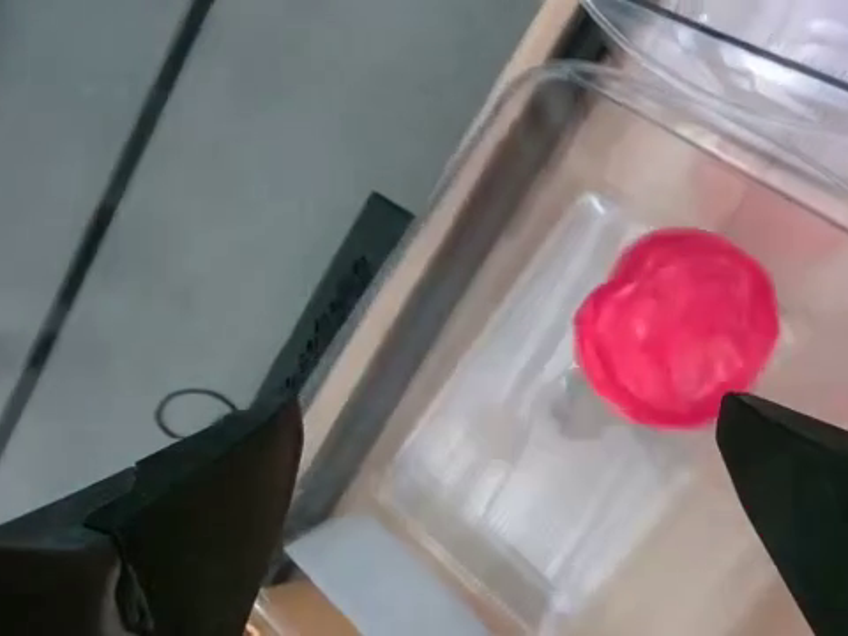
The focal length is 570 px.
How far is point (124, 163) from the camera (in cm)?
157.3
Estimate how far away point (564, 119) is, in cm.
29.5
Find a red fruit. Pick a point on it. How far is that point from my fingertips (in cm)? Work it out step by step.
Where the fingertips would meet: pixel (510, 424), depth ~ 11.0 cm
Red fruit: pixel (677, 327), depth ~ 20.7 cm
Ahead = object depth - fingertip depth = 20.7 - 11.0 = 9.7 cm
Right of the fingertips ~ 7.0 cm
Down from the fingertips ~ -1.8 cm
Straight-line distance = sqrt(ahead**2 + right**2 + down**2) = sqrt(9.7**2 + 7.0**2 + (-1.8)**2) = 12.1 cm
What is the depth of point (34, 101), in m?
1.715
